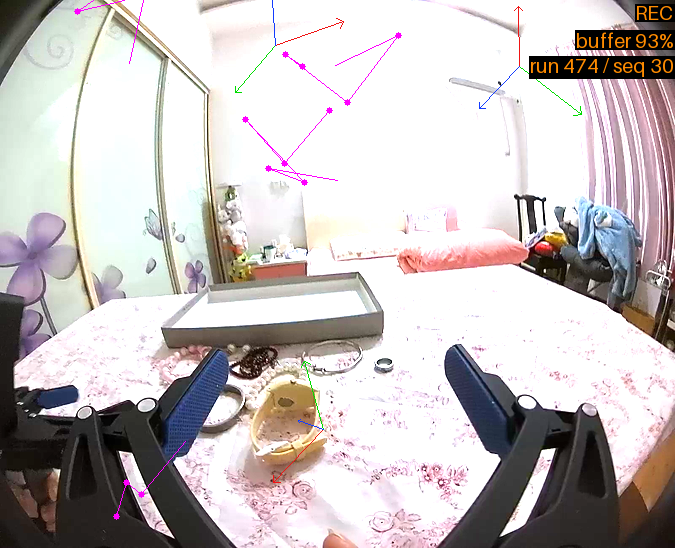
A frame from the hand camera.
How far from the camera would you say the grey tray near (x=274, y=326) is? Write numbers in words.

thirty-two centimetres

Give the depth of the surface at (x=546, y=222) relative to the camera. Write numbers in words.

two hundred sixteen centimetres

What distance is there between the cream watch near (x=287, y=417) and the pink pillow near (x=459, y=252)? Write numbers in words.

one hundred twenty-five centimetres

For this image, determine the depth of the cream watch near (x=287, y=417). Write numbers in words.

twenty-one centimetres

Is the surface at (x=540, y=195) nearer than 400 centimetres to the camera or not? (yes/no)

yes

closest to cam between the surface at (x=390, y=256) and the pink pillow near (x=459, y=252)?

the pink pillow near (x=459, y=252)

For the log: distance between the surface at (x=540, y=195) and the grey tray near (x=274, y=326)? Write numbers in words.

three hundred nineteen centimetres

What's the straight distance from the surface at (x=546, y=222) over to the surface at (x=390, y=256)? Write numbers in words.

one hundred ninety-nine centimetres

